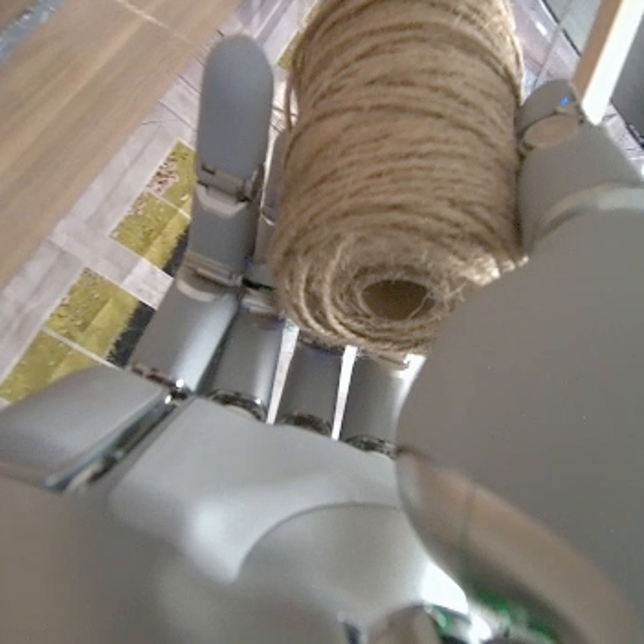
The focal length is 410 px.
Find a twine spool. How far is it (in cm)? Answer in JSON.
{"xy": [397, 224], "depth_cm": 7.9}
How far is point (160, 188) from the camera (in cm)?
51.6
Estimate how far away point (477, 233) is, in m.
0.08
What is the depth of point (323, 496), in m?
0.07
